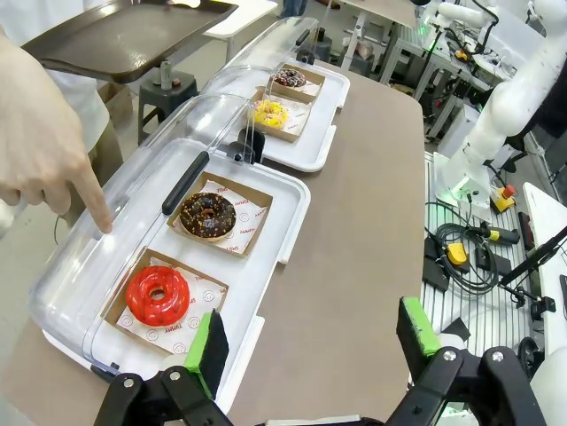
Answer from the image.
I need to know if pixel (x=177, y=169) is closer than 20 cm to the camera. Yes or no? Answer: No
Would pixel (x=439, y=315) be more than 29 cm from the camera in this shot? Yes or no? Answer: Yes
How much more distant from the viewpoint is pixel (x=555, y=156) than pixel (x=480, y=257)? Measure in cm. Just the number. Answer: 188.2
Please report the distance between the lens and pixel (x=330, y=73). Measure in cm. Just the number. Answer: 89.1
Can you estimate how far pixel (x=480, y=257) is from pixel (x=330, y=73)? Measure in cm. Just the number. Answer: 70.4
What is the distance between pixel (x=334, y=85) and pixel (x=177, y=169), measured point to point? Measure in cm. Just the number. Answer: 66.7
